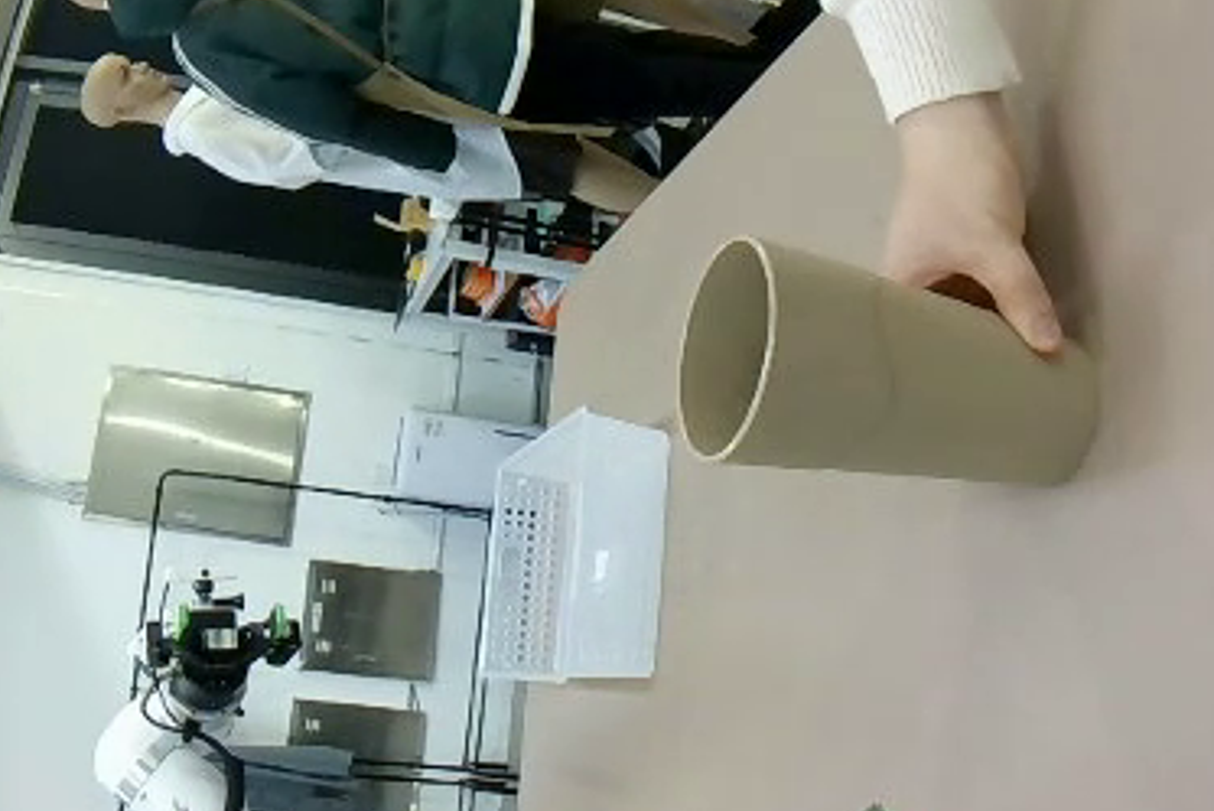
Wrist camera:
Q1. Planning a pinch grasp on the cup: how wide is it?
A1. about 7 cm

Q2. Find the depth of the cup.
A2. about 40 cm

